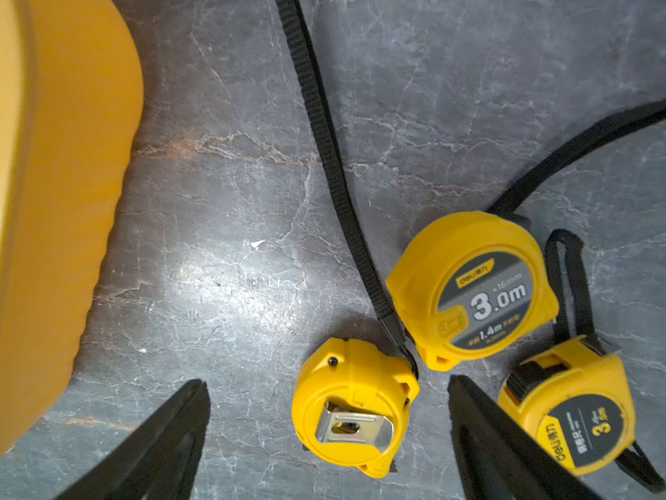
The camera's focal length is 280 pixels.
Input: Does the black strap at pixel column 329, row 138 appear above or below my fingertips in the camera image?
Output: above
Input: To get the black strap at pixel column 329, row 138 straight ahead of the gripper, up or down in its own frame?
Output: up
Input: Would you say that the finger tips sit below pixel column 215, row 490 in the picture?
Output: no
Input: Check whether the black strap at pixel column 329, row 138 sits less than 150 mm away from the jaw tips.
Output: yes
